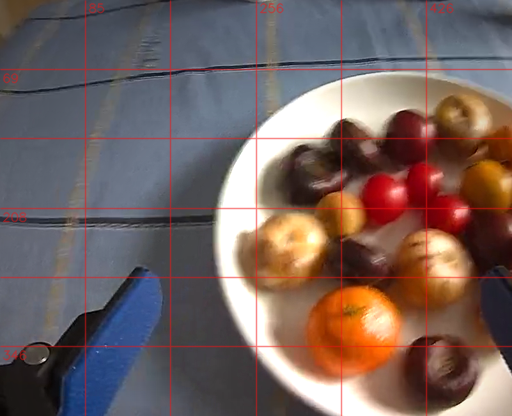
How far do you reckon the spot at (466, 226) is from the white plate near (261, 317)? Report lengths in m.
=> approximately 0.129 m
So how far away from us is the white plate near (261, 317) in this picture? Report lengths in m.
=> approximately 0.200 m
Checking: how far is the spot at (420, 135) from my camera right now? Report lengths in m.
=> approximately 0.238 m
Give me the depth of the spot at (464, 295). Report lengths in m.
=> approximately 0.208 m
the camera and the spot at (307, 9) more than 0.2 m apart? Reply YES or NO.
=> YES
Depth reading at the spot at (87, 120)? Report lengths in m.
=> approximately 0.343 m
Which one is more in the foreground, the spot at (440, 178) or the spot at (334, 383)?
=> the spot at (334, 383)
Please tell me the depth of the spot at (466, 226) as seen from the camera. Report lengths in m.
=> approximately 0.209 m
